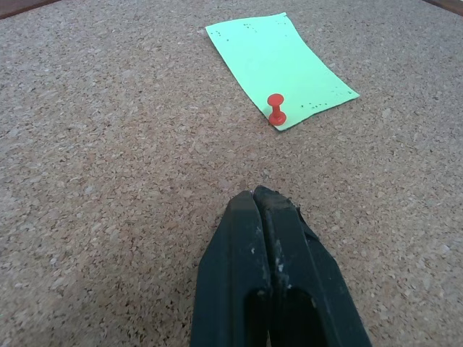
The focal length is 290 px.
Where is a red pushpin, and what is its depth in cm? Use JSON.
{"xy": [277, 118], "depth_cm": 12.5}
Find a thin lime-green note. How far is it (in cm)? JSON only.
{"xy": [269, 59], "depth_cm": 15.4}
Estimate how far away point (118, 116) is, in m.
0.12
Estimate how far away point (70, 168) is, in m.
0.11
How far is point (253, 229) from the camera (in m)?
0.07
